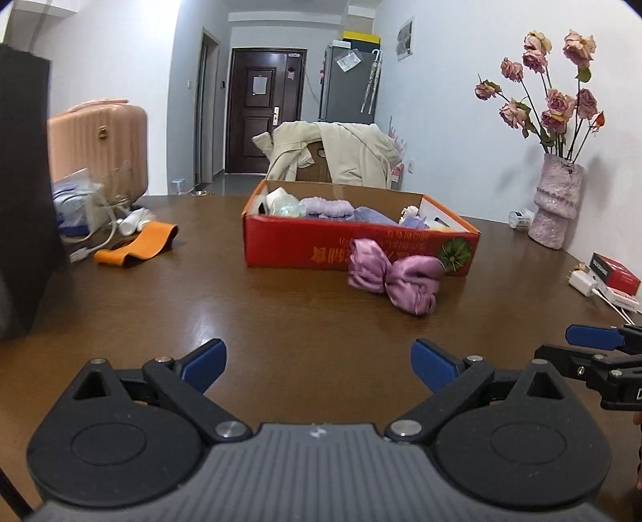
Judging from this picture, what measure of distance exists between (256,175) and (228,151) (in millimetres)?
630

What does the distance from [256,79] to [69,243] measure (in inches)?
180.14

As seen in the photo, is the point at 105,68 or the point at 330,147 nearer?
the point at 330,147

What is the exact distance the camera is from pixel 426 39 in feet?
4.684

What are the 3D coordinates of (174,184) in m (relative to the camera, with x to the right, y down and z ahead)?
(-1.437, -0.834, 2.643)

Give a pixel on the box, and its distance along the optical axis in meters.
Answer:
(321, 247), 0.375 meters

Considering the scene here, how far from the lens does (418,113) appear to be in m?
1.692

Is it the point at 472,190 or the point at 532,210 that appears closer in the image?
the point at 532,210

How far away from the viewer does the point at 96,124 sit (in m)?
0.410

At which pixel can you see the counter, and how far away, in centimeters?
(241, 313), 29.6 centimeters

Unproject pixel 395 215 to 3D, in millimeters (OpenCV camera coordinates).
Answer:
(151, -108, 587)

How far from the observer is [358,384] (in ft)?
0.749

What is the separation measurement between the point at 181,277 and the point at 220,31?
4.359 meters

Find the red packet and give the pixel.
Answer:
(614,273)

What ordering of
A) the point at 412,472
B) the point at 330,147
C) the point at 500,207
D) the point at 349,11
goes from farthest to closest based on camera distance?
the point at 349,11 → the point at 330,147 → the point at 500,207 → the point at 412,472

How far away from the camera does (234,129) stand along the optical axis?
4.244 m

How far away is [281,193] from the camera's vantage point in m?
0.512

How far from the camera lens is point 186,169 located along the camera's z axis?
2981mm

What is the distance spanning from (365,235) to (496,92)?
0.700m

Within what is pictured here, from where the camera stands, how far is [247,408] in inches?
7.74
